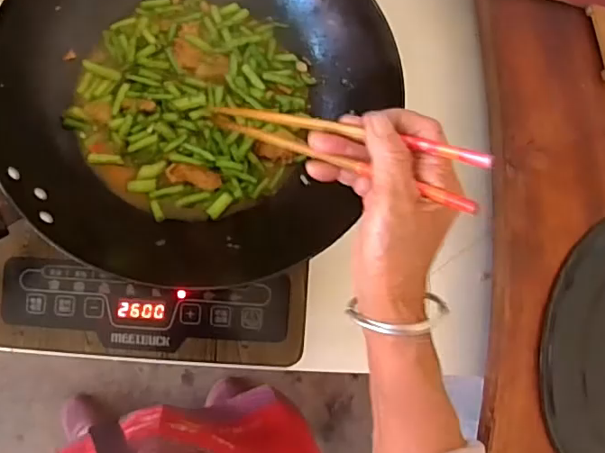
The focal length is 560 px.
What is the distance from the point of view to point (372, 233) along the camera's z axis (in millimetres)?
312

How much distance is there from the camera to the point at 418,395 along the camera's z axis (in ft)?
1.021

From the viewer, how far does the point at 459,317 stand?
589 mm

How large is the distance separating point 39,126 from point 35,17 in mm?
96

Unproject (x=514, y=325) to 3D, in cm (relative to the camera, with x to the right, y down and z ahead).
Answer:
(21.1, 8.9, 51.1)

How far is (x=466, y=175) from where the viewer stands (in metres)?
0.603

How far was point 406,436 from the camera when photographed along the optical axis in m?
0.315

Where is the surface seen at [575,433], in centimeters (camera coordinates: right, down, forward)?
(29.3, 19.5, 49.5)

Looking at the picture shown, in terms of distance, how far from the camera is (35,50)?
1.305 ft

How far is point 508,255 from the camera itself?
0.525m

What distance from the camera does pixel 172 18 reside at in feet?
1.521

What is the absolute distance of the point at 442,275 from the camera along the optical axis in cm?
59.5

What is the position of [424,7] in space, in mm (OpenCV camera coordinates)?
(155, -260, 618)
